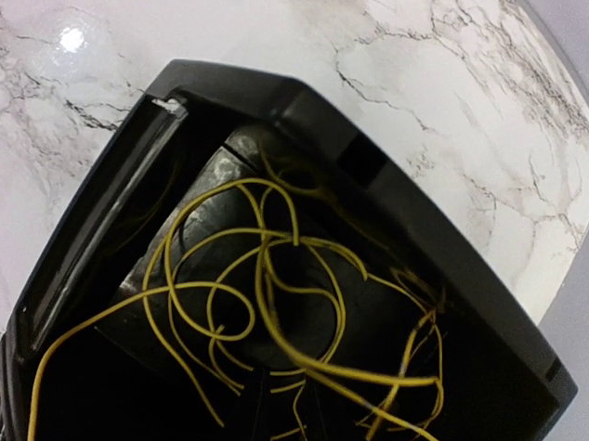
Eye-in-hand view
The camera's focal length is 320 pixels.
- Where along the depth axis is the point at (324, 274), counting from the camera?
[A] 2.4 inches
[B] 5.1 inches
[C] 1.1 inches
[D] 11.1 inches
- B
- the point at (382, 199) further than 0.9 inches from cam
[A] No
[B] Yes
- B
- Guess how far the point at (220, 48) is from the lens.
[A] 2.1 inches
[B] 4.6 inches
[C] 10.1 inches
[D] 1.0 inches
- B
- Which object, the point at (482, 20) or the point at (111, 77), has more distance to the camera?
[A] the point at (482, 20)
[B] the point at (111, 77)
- A
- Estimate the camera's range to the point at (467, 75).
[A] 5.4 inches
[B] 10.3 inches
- A
